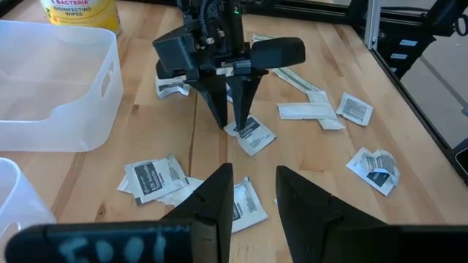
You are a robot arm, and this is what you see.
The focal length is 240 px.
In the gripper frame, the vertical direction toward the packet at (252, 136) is down.
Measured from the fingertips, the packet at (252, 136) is 21.1 cm away.
